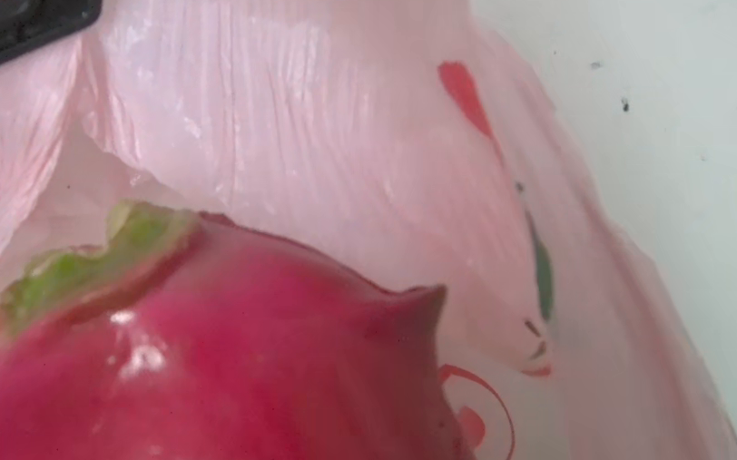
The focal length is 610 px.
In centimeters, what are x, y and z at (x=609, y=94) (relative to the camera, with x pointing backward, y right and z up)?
(-33.9, 11.5, 6.3)

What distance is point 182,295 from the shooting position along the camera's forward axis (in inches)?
2.76

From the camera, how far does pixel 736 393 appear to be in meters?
0.337

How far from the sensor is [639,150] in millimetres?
341

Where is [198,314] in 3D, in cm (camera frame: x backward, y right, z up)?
(-6.9, -2.0, -0.9)

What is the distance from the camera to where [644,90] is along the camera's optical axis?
0.349 metres

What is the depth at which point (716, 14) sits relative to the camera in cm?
37.8

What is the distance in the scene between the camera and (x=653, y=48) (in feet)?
1.168

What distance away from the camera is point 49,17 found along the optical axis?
105 mm

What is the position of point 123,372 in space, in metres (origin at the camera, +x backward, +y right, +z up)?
(-0.065, -0.028, -0.015)

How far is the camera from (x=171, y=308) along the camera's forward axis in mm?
69

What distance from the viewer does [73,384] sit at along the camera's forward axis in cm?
6.5
